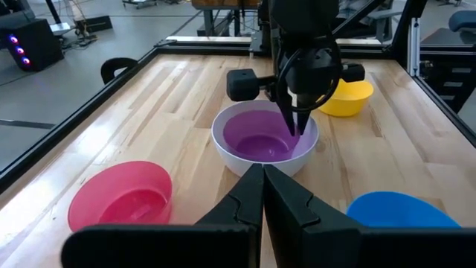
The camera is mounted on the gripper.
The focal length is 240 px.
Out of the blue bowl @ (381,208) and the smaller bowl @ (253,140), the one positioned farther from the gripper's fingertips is the smaller bowl.
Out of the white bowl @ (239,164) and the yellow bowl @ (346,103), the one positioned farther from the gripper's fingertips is the yellow bowl.
